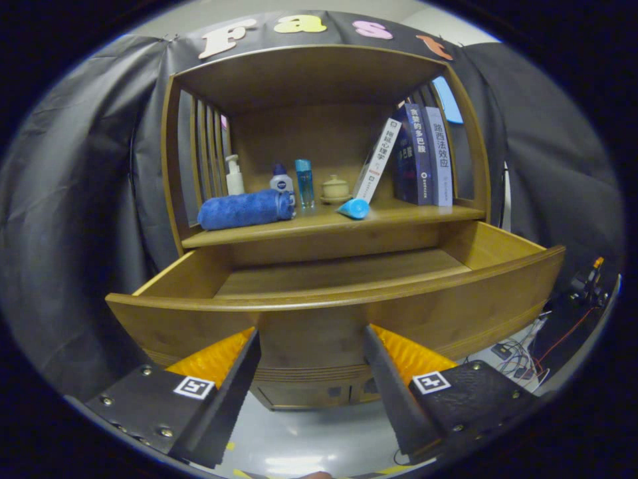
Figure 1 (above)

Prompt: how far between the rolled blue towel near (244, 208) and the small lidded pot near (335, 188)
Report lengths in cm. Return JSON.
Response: {"value_cm": 26.4}

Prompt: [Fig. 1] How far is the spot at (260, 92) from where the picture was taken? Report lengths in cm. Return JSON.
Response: {"value_cm": 42.7}

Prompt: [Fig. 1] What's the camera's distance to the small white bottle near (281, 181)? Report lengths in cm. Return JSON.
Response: {"value_cm": 55.2}

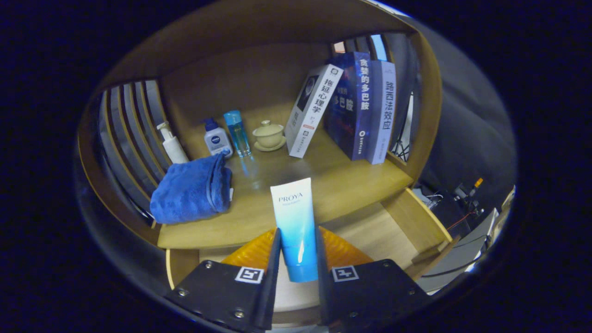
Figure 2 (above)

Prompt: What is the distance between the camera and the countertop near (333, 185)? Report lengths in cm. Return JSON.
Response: {"value_cm": 27.0}

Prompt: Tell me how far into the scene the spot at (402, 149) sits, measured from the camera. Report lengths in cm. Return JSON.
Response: {"value_cm": 97.4}

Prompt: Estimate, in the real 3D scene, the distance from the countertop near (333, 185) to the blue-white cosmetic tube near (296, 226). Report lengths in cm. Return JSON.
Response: {"value_cm": 15.3}

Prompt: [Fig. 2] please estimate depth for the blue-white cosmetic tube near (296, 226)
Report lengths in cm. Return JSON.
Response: {"value_cm": 13.5}

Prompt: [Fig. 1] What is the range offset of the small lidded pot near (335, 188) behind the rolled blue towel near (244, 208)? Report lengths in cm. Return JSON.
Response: {"value_cm": 18.5}

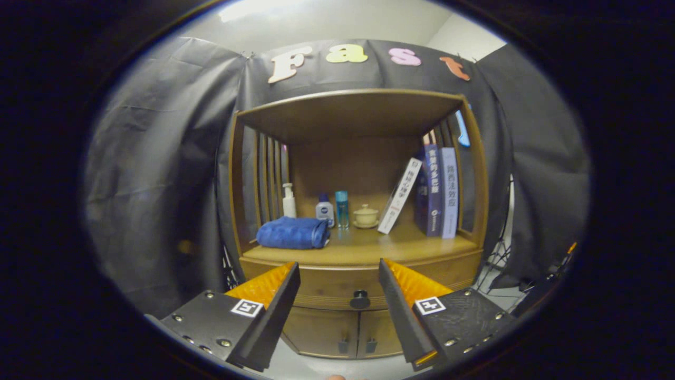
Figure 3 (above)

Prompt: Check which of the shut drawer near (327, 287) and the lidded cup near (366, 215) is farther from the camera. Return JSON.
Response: {"value": "lidded cup"}

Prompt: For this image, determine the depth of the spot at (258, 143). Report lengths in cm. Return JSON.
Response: {"value_cm": 43.4}

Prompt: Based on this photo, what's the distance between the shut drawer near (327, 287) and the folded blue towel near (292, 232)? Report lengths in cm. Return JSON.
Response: {"value_cm": 16.3}

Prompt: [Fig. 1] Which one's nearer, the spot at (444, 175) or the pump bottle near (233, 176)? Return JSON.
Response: {"value": "spot at (444, 175)"}

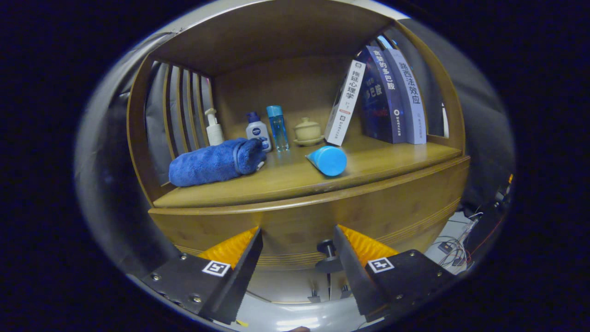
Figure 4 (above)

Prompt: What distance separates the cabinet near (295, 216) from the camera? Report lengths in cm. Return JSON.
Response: {"value_cm": 13.6}

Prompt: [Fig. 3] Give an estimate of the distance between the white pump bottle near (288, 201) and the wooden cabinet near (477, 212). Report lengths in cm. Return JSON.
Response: {"value_cm": 54.8}

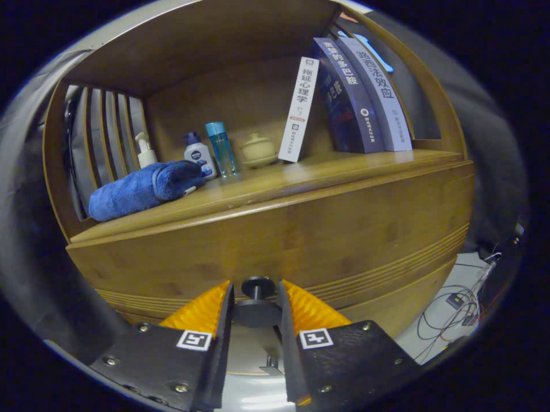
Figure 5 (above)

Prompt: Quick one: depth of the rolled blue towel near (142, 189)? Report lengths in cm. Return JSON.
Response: {"value_cm": 18.5}

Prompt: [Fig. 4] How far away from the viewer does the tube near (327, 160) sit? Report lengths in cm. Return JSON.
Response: {"value_cm": 15.1}

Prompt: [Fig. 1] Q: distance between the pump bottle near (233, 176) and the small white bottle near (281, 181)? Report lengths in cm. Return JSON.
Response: {"value_cm": 12.7}

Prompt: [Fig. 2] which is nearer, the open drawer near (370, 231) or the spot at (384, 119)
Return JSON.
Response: {"value": "spot at (384, 119)"}

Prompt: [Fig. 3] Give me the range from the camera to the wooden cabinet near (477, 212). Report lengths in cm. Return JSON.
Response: {"value_cm": 28.5}

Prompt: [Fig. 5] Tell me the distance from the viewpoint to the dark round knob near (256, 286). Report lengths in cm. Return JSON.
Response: {"value_cm": 13.5}

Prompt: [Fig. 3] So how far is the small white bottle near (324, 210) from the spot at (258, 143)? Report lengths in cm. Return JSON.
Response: {"value_cm": 32.8}

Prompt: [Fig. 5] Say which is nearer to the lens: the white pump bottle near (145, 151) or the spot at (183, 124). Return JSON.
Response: {"value": "white pump bottle near (145, 151)"}

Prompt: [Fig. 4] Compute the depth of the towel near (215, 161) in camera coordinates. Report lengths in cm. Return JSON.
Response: {"value_cm": 19.7}

